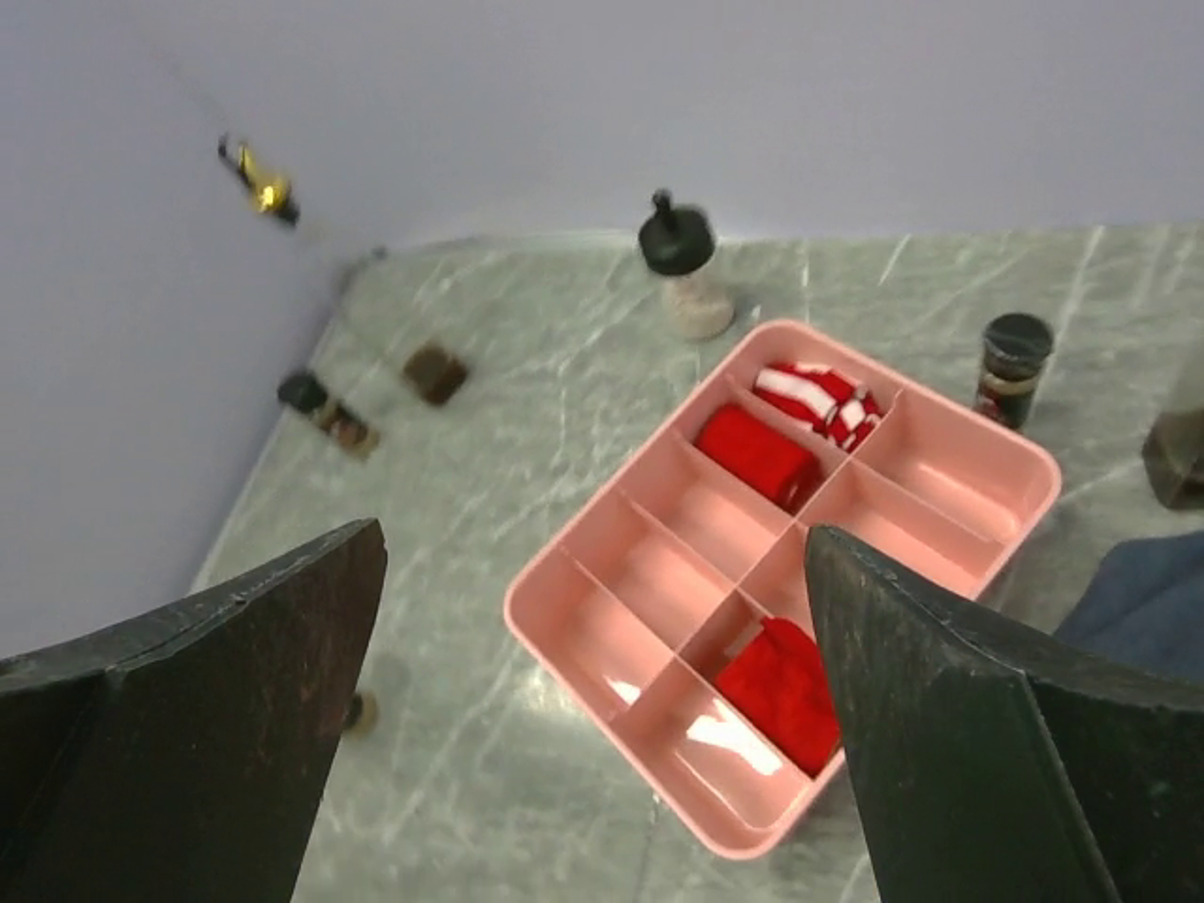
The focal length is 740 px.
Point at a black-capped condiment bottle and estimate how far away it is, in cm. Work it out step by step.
Pixel: (303, 394)
Edge pixels: (286, 377), (369, 453)
Apparent size = √((369 - 286)² + (453 - 377)²) = 113 px
Real size ≈ 11.2 cm
Distance from the camera = focal length · real size / apparent size = 740 · 11.2 / 113 = 73.3 cm
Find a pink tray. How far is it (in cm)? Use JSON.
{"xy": [659, 582], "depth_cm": 56.9}
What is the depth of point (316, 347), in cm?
90.8
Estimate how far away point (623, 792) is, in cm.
50.6
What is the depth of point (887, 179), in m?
0.63
